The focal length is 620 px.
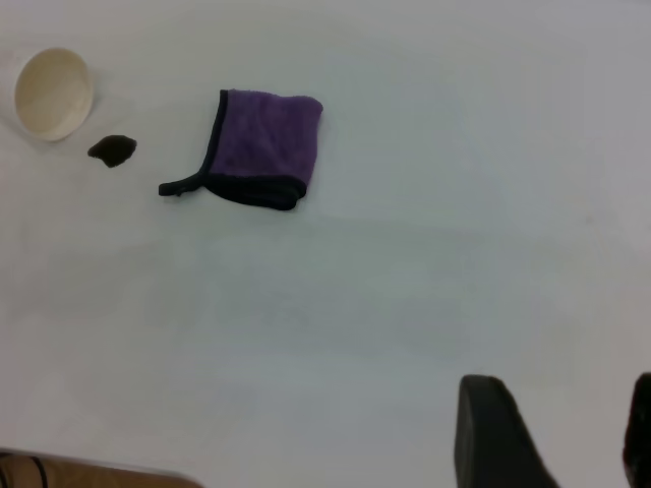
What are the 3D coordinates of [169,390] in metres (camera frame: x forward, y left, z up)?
(0.478, 0.116, -0.109)

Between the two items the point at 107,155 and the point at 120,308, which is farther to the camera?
the point at 107,155

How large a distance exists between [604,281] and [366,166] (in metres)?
0.23

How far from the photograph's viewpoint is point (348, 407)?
0.47 m

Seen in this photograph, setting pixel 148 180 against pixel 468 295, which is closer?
pixel 468 295

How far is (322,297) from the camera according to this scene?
1.694 feet

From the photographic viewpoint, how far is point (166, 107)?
2.058ft

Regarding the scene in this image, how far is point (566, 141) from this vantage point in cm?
59.7

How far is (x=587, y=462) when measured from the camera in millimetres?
447

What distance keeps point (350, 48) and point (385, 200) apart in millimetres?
201

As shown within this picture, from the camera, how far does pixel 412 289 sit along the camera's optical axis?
51.9 centimetres

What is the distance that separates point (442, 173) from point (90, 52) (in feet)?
1.30

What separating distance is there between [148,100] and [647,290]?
496 mm

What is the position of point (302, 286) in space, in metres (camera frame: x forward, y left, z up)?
(0.522, 0.015, -0.031)

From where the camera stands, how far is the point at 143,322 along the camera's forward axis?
507mm

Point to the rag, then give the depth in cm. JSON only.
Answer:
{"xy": [260, 148], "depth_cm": 58.3}

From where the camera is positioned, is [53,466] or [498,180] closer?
[53,466]

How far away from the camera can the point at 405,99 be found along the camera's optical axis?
62.9 centimetres
